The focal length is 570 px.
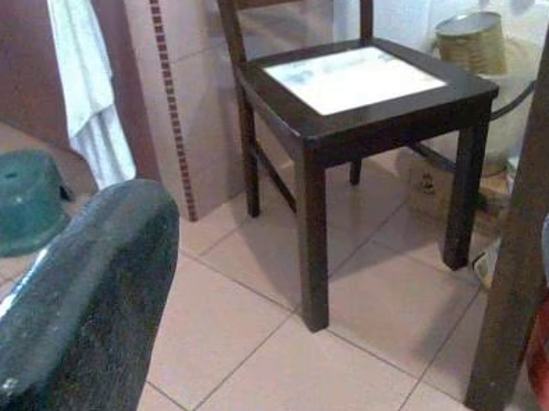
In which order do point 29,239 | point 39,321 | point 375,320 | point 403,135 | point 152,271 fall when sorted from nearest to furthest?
point 39,321
point 152,271
point 403,135
point 375,320
point 29,239

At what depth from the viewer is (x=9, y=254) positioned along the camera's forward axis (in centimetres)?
124.5

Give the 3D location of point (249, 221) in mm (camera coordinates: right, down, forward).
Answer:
(-54, 35, 1290)

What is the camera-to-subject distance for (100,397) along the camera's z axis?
7.3 centimetres

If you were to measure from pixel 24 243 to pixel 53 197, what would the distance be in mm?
115

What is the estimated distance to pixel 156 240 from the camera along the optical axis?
89 millimetres

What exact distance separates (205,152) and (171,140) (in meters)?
0.084

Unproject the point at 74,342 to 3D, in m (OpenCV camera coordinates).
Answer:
(-0.022, 0.015, 0.065)

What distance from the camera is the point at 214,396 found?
3.120 ft

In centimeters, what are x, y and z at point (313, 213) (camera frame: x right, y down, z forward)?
(6.3, 1.2, 89.8)

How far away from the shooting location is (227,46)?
1.176 meters

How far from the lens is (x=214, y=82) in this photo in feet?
3.913

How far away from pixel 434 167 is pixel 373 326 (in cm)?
36.9

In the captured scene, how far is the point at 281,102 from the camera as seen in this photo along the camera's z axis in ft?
3.026

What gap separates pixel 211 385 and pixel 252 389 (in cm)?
6.9

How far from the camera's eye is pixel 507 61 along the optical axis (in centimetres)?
111.1

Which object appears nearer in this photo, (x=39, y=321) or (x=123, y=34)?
(x=39, y=321)

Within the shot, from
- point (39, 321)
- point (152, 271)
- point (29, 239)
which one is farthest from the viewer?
point (29, 239)

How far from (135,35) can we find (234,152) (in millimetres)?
344

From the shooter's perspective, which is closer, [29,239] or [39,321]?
[39,321]

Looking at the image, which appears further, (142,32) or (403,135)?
(142,32)

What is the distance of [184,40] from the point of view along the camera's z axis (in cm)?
110.3

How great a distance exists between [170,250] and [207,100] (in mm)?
1128
